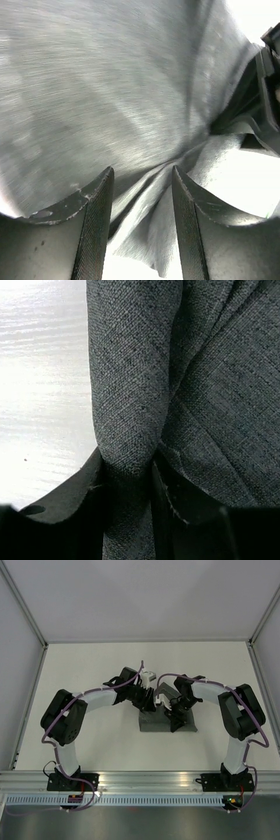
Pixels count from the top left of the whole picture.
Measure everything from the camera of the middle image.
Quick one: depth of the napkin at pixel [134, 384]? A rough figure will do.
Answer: The napkin at pixel [134, 384] is at a depth of 11 centimetres.
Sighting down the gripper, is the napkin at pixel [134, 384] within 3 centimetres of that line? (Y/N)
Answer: N
